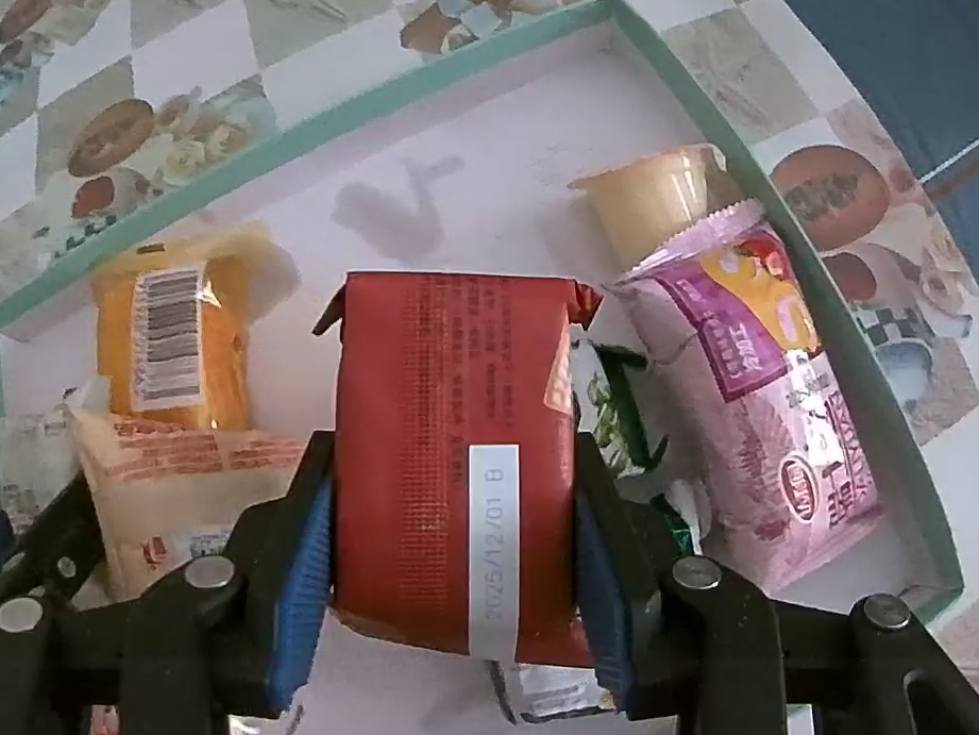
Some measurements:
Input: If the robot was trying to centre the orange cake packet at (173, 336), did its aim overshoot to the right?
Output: yes
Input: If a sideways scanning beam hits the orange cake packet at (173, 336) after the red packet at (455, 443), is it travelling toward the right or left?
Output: left
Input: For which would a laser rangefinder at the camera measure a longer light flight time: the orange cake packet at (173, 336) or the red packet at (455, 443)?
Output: the orange cake packet
